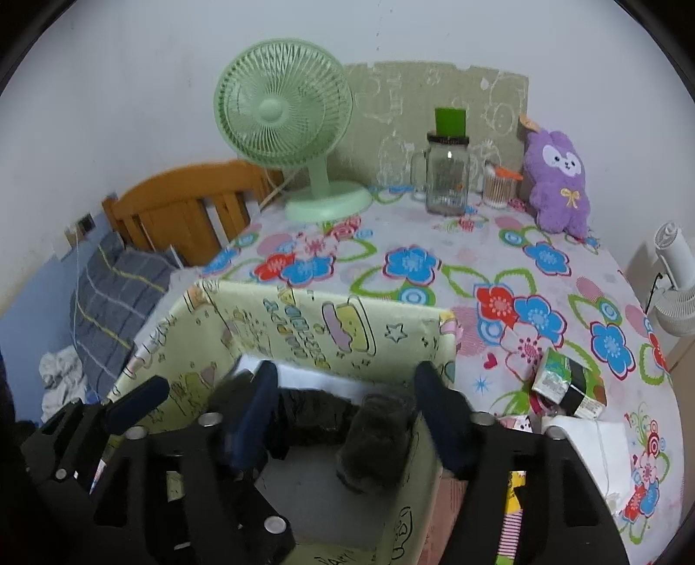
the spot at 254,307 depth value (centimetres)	18.9
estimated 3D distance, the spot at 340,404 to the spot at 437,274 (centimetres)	20.9
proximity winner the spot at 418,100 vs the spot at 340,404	spot at 340,404
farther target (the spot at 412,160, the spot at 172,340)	spot at 412,160
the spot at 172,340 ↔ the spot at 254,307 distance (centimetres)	7.2
